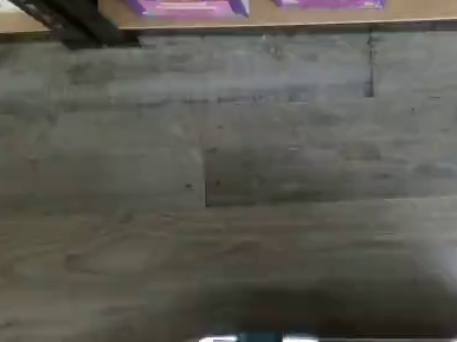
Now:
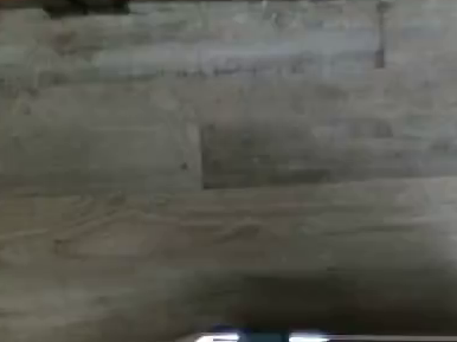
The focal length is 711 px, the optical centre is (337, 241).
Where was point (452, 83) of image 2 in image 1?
[435, 111]
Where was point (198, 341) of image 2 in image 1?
[199, 341]
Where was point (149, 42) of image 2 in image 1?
[158, 72]
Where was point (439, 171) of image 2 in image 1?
[424, 191]
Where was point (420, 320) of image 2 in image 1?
[406, 329]
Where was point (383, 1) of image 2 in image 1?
[372, 37]
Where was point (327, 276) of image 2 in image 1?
[319, 288]
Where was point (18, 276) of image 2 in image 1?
[33, 287]
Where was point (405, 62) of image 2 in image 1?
[392, 92]
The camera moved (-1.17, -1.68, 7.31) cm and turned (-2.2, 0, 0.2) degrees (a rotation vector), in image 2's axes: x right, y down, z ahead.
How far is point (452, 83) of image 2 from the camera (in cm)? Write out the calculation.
Match in image 1: (435, 111)
Lens distortion: small
With the camera's turn undone = (435, 111) rotated by (2.2, 0, -0.2) degrees = (435, 82)
Shift in x = 435 − 452 = -17 px
Pixels from centre = 435 − 337 = 98 px
Depth = (focal length × move right − pixels from centre × move ahead) ÷ shift = (711 × (-1.17) − 98 × 7.31) ÷ (-17) = (-831.87 − 716.38) ÷ (-17) = -1548.25 ÷ (-17) = 91.1 cm
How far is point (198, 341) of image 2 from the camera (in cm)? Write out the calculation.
Match in image 1: (199, 341)
Lens distortion: small
With the camera's turn undone = (199, 341) rotated by (2.2, 0, -0.2) degrees = (200, 314)
Shift in y = 314 − 341 = -27 px
Pixels from centre = 314 − 241 = 73 px
Depth = (focal length × move down − pixels from centre × move ahead) ÷ shift = (711 × (-1.68) − 73 × 7.31) ÷ (-27) = (-1194.48 − 533.63) ÷ (-27) = -1728.11 ÷ (-27) = 64.0 cm
